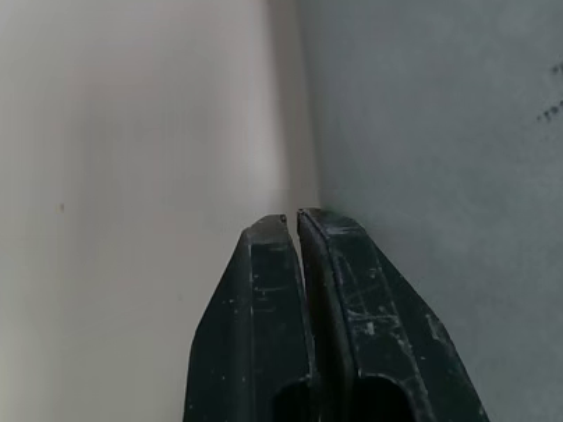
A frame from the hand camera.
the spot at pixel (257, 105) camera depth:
0.132 meters.
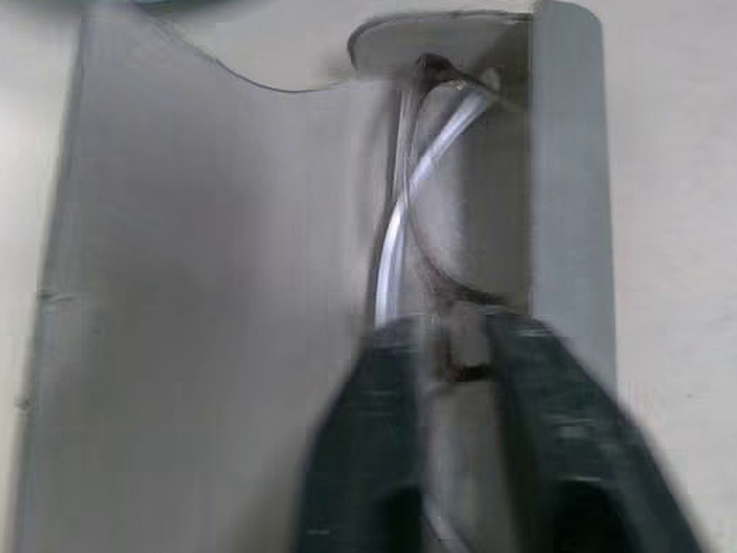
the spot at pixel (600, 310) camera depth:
0.095 meters.
